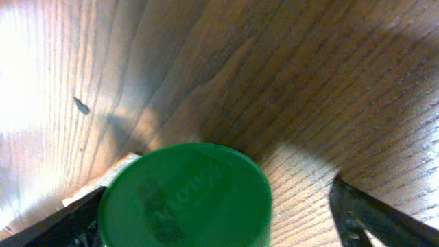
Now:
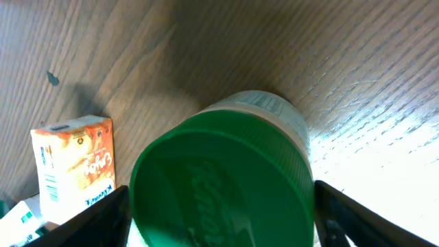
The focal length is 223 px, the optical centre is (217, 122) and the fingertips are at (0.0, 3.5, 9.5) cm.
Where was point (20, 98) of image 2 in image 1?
[54, 122]
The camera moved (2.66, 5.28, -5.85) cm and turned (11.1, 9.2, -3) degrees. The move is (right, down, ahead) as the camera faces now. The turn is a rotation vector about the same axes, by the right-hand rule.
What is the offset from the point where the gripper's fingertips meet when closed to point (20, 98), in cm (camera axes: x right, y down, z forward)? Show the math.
Same point in image 1: (54, 122)
Lens distortion: small
With the camera's turn undone = (54, 122) rotated by (-11.1, -9.2, 3) degrees = (-13, 158)
Disparity in y = 158 - 98 = 60 px
Pixels from centre = 158 - 122 = 36 px
Depth = (focal length * move down - pixels from centre * move ahead) / disparity = (223 * 5.28 - 36 * (-5.85)) / 60 = (1177.44 - (-210.6)) / 60 = 1388.04 / 60 = 23.1 cm
Right of the camera ~ -20.7 cm
Down from the camera ~ -2.5 cm
Offset = (right, down, depth) - fingertips = (-20.7, -2.5, 23.1) - (0.0, 3.5, 9.5) = (-20.7, -6.0, 13.6) cm
Between the fingers? no
